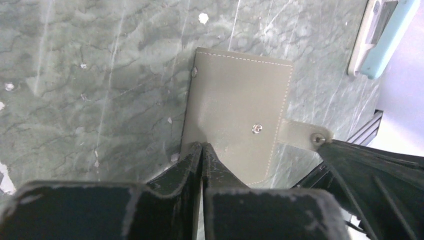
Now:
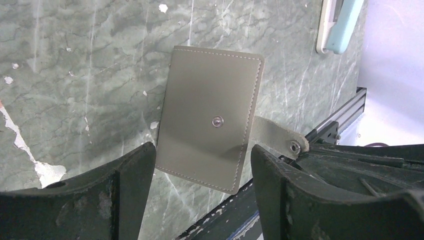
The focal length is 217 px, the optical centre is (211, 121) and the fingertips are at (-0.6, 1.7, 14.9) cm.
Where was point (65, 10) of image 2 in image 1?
[85, 14]
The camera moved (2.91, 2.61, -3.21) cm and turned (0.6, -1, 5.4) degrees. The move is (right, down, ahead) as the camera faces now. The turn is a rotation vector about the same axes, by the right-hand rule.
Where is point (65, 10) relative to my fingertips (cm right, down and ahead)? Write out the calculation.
Match in image 1: (85, 14)
Lens distortion: small
Without the rotation = (85, 14) rotated by (-0.6, 1, -5.4) degrees = (81, 30)
Parallax in y = 30 − 10 = 20 px
Pixels from centre = 30 − 121 = -91 px
Depth = (focal length × move down − pixels from centre × move ahead) ÷ parallax = (217 × 2.61 − (-91) × (-3.21)) ÷ 20 = (566.37 − 292.11) ÷ 20 = 274.26 ÷ 20 = 13.7 cm
Right of the camera ≈ -9.4 cm
Down from the camera ≈ -7.1 cm
From the fingertips = (right, down, depth) − fingertips = (-9.4, -7.1, 13.7) − (-0.6, 1.7, 14.9) = (-8.8, -8.8, -1.2) cm
Between the fingers? no
